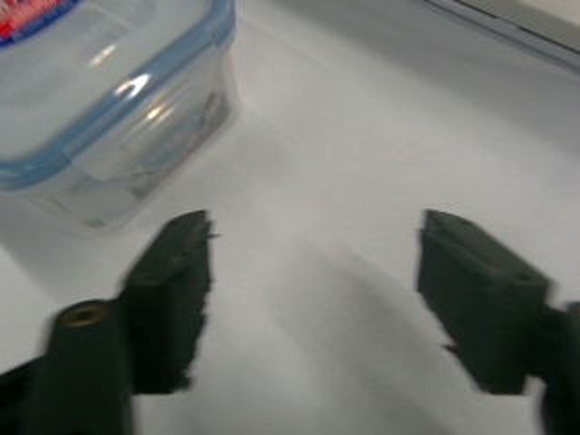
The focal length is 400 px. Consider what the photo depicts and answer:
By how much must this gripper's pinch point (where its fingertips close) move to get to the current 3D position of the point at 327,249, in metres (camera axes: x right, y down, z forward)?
(0.006, 0.004, 0.022)

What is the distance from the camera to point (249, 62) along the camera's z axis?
0.172 m

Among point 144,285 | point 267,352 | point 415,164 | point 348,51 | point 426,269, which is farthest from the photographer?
point 348,51

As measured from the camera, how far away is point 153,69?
106 mm

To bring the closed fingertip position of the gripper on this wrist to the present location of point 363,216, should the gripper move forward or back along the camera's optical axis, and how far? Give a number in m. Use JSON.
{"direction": "forward", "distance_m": 0.027}

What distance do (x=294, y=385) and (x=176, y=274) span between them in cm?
6.6

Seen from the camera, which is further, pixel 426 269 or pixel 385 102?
pixel 385 102

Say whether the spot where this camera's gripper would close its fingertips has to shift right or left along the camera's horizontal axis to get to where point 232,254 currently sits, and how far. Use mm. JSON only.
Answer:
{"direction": "left", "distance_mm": 26}

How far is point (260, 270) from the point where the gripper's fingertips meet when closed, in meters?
0.028

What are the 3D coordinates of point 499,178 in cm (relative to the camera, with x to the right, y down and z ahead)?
(7.5, -1.4, 14.3)

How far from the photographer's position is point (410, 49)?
0.171 meters

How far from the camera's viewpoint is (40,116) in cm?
10.0

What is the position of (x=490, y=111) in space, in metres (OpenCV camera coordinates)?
(0.079, -0.042, 0.155)

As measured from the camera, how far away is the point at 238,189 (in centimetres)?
14.6

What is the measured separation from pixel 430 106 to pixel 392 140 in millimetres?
23

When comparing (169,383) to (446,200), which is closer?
(169,383)

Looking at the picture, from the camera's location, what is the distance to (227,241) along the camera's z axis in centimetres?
13.7

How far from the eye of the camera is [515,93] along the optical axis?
0.521 feet

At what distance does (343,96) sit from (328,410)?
0.116 m

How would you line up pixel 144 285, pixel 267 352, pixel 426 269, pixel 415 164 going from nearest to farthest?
pixel 144 285, pixel 426 269, pixel 267 352, pixel 415 164

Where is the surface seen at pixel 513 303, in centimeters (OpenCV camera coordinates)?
(3.8, 1.5, 6.7)

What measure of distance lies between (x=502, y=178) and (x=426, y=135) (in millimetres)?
31

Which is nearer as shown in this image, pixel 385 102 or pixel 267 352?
pixel 267 352

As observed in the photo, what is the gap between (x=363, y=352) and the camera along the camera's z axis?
0.120 meters

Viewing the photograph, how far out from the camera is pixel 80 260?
0.136m

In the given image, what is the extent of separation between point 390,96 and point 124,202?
0.365ft
